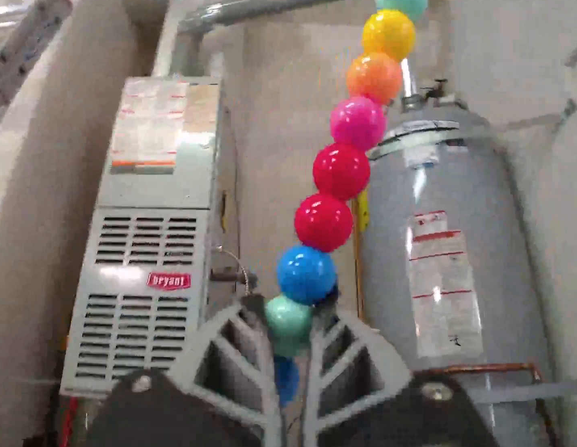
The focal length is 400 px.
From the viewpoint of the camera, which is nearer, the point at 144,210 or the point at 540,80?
the point at 144,210

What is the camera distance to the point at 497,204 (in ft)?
4.374

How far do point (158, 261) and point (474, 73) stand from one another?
5.755 ft

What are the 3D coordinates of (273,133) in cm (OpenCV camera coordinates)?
(-8.0, -49.5, 212.3)

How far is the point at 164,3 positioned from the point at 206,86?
954 millimetres

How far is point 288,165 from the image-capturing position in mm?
2054

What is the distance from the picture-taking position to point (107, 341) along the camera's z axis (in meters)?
0.979

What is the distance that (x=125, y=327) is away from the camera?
99.2 centimetres

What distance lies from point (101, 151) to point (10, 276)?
80.3 centimetres

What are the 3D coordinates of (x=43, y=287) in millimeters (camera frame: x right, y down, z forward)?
(-859, 231, 1317)

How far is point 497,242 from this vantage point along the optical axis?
4.137ft

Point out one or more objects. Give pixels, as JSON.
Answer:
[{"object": "red ball", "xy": [341, 170]}]

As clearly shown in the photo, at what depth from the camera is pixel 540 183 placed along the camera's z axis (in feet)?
4.544

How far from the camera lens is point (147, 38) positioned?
2.160 m

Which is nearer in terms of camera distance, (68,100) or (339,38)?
(68,100)

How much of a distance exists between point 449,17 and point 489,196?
1.408 m

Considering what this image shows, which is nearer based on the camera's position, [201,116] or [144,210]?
[144,210]

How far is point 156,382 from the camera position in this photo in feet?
0.275
